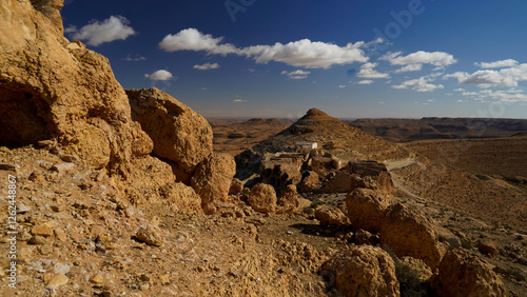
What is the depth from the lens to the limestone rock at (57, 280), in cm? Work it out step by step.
Opposite edges: (47, 286), (68, 277)
Actual size across the line of sight ~ 21.6 cm
Apparent size = sqrt((68 - 47)**2 + (286 - 277)**2) = 23 px
Focal length ~ 260 px
Depth = focal length * actual size / apparent size = 260 * 21.6 / 23 = 244.2 cm
